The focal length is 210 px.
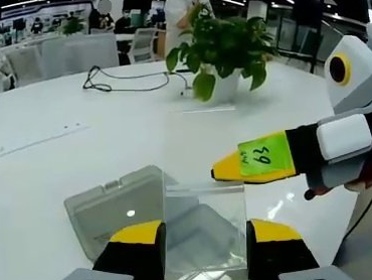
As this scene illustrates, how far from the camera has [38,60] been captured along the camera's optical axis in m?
1.275

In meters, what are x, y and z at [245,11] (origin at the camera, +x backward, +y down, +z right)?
(-4.570, -3.286, 1.483)

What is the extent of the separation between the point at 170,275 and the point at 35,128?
0.505 m

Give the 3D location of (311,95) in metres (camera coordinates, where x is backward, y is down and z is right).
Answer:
(-0.877, -0.207, 0.599)

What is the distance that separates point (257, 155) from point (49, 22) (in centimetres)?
652.0

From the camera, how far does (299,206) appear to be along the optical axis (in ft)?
1.021

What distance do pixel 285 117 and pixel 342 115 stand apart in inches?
23.07

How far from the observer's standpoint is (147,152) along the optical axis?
42.8 centimetres

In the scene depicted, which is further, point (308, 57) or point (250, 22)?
point (308, 57)

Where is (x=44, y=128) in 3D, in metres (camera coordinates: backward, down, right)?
(-0.478, -0.025, -0.380)

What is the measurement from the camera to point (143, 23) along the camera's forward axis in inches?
132.00

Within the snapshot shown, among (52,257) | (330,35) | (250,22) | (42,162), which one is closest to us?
(52,257)

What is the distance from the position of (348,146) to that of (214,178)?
0.079 meters

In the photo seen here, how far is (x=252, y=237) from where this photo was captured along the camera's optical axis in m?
0.087

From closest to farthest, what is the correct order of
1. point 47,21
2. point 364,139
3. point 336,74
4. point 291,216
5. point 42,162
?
point 364,139 → point 336,74 → point 291,216 → point 42,162 → point 47,21

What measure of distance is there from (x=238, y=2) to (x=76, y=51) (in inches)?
196.95

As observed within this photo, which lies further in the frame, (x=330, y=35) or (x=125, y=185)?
(x=330, y=35)

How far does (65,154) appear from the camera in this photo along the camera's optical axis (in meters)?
0.396

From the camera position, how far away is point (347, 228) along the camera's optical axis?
0.850 feet

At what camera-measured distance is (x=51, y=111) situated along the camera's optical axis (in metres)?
0.565

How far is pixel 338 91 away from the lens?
144mm

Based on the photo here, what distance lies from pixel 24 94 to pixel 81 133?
1.658ft
